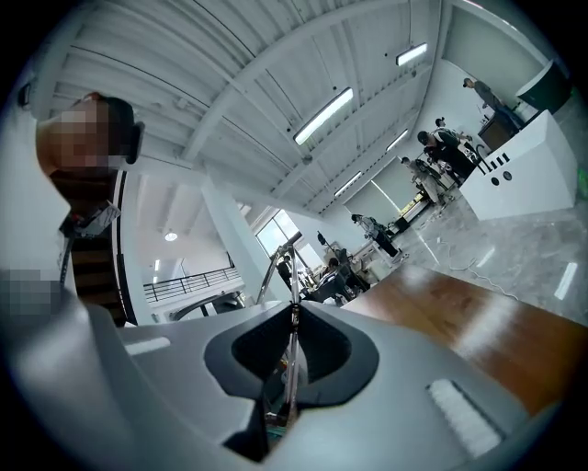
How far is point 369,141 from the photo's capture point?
3358 mm

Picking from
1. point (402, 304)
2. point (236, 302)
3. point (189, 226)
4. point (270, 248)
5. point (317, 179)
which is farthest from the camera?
point (270, 248)

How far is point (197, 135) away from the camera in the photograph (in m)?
1.099

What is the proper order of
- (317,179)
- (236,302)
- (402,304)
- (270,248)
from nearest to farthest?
(402,304) < (236,302) < (317,179) < (270,248)

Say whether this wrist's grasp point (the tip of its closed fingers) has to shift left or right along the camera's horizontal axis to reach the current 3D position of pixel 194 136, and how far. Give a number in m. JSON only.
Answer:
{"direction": "left", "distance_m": 1.096}

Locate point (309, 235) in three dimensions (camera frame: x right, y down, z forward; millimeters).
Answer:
(593, 80, 6089)

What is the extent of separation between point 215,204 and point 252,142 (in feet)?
3.650

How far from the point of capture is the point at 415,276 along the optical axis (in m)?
0.513

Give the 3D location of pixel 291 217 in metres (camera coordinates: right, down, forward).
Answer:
(-0.187, -0.726, 6.381)

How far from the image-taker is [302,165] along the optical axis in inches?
105.42

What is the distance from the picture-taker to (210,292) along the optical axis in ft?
18.623

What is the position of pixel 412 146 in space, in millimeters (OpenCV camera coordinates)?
(4110, -3058, 3564)

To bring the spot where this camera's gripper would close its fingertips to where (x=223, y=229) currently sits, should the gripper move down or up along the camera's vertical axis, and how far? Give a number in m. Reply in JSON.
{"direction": "up", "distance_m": 0.090}

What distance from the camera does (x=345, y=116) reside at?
2.200 meters

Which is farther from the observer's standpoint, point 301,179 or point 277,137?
point 301,179

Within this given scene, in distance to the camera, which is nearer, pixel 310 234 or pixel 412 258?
pixel 412 258

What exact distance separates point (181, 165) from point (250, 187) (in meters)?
1.190

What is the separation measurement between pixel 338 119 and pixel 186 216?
5760mm

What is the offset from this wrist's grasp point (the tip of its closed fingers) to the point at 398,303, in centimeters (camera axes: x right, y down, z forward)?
(42.6, 23.3, 35.0)

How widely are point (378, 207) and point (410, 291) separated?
5.074 metres

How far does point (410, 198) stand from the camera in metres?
4.055

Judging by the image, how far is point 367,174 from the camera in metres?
4.587

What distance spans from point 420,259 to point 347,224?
350.0 cm

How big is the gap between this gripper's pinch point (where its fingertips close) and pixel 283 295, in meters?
1.099

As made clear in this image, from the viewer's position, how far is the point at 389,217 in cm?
452.8

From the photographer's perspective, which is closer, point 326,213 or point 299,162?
point 299,162

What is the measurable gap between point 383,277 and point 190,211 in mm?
6309
